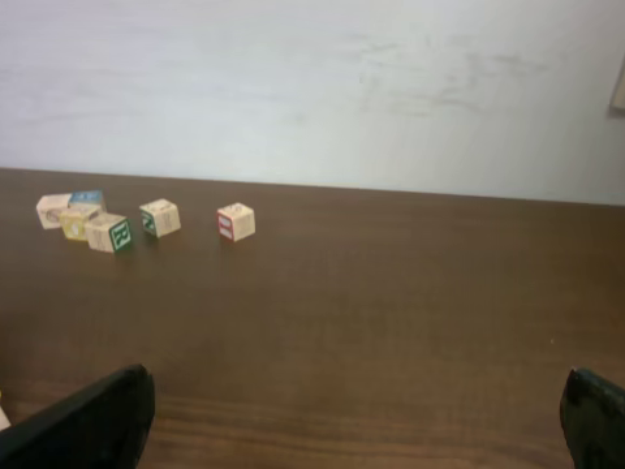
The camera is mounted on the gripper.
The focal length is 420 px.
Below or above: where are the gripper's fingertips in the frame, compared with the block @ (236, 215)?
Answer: Below.
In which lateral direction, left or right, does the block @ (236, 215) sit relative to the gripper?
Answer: Left.
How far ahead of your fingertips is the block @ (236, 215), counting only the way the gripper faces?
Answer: Roughly 0.364 m.
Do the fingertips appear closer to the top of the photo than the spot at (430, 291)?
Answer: No.
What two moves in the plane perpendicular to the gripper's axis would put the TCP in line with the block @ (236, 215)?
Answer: Left: 0.136 m, down: 0.107 m.
